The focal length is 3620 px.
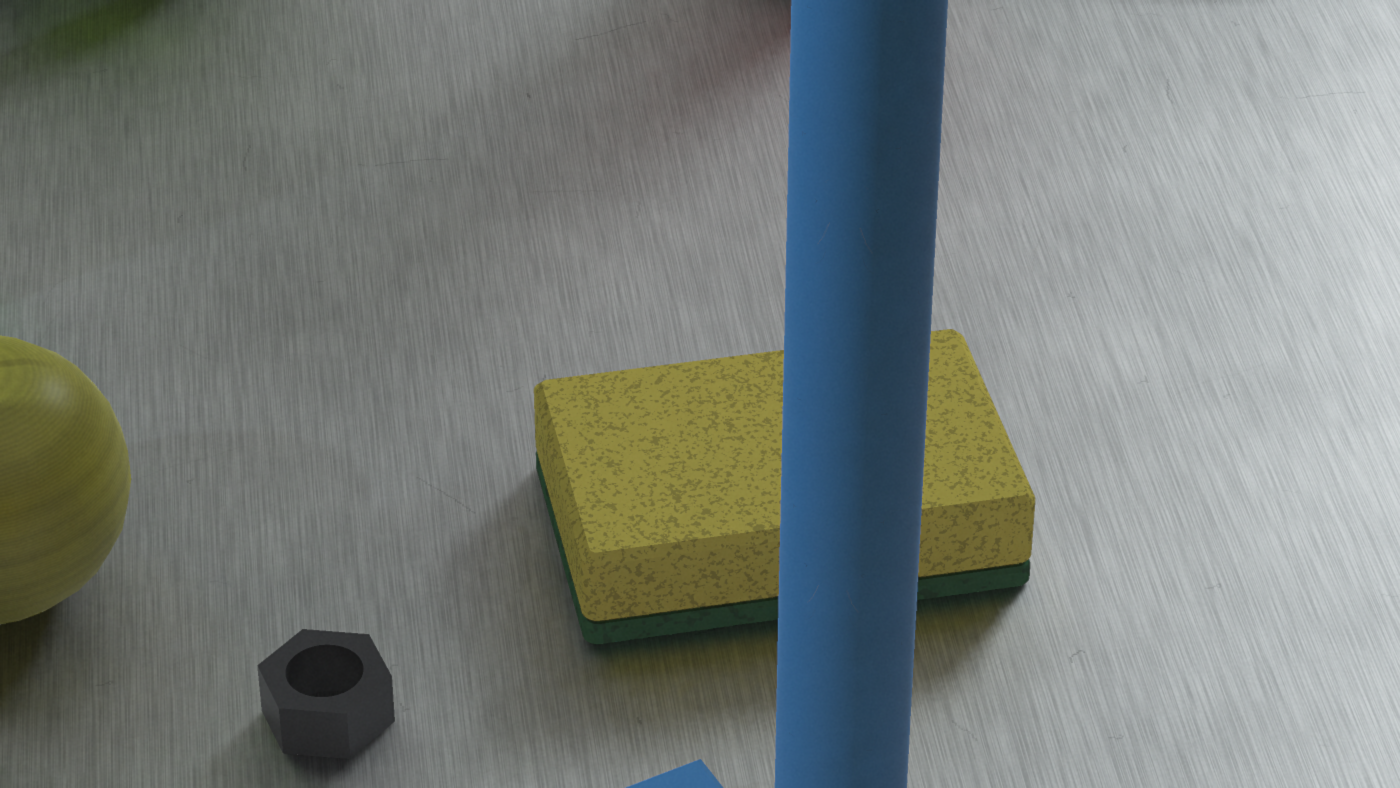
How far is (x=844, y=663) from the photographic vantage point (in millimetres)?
629

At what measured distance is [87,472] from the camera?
78.8cm

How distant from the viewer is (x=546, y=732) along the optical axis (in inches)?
30.98

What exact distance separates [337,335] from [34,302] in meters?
0.08

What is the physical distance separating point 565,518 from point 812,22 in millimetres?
278

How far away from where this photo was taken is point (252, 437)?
2.847ft

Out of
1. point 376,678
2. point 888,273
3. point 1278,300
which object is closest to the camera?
point 888,273

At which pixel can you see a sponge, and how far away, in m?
(708,491), 0.811 m

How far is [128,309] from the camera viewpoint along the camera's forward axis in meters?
0.91

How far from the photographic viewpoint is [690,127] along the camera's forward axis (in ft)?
3.19

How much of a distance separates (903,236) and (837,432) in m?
0.04

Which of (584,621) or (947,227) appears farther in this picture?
(947,227)

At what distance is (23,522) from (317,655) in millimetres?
70

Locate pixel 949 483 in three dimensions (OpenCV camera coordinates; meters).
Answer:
(0.056, 0.020, 0.813)

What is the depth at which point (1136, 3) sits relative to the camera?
1.02m

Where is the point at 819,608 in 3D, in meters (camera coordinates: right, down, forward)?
(0.021, 0.037, 0.623)

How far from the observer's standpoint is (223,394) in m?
0.88

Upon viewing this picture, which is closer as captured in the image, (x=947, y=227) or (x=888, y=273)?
(x=888, y=273)
